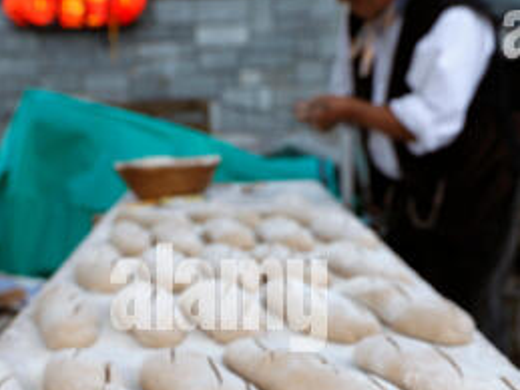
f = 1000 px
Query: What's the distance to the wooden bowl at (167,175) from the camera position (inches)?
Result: 111.1 inches
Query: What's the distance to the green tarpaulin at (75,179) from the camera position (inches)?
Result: 149.0 inches
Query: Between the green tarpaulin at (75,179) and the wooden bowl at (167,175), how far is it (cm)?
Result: 105.0 centimeters
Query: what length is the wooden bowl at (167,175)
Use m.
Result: 0.263 meters
